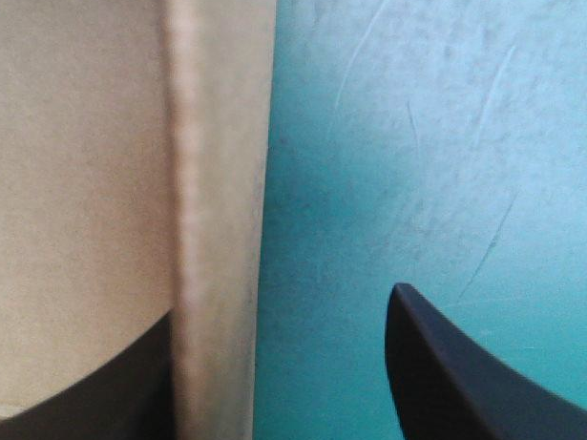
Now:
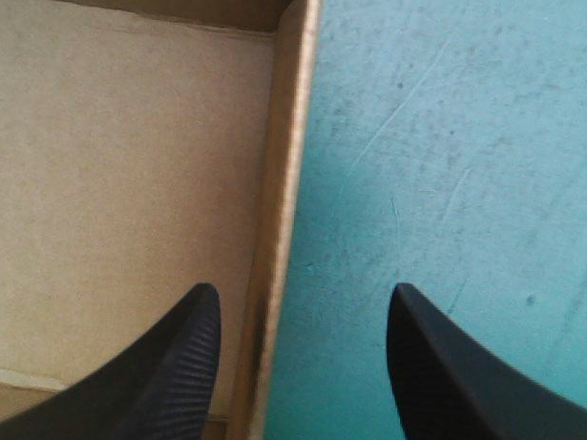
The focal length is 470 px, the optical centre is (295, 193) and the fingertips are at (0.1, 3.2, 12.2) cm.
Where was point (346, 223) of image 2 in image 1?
[349, 147]
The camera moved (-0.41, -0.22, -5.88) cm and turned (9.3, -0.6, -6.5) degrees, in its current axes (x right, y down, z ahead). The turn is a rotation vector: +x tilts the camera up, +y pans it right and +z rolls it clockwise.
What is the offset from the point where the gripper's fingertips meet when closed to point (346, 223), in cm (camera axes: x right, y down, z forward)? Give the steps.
In image 1: (349, 147)
Lens distortion: small
Corrected for the turn = (349, 147) rotated by (-9.3, 0.6, 6.5) degrees = (354, 230)
Shift in x = 354 − 346 = 8 px, too small to triangulate
Estimated depth ≈ 21.5 cm
Right of the camera = (x − centre x) × depth / focal length = (346 − 295) × 21.5 / 470 = 2.3 cm
Down from the camera = (y − centre y) × depth / focal length = (223 − 193) × 21.5 / 470 = 1.4 cm
Offset = (right, down, depth) − fingertips = (2.3, 1.4, 21.5) − (0.1, 3.2, 12.2) = (2.2, -1.8, 9.3) cm
Is that point where the fingertips would close? no
